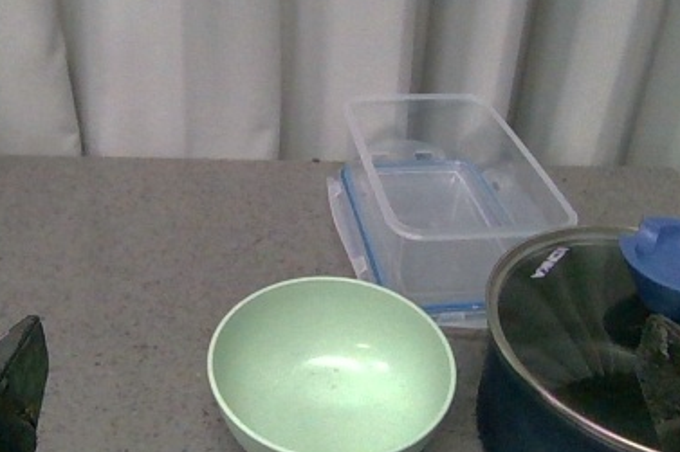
Relative to the gripper's current aim, how far over and up or down is the pot seen at (567,433)?
Right 12.8 cm / down 19.7 cm

how far do I still have to push forward to be even with the pot seen at (567,433)
14.8 cm

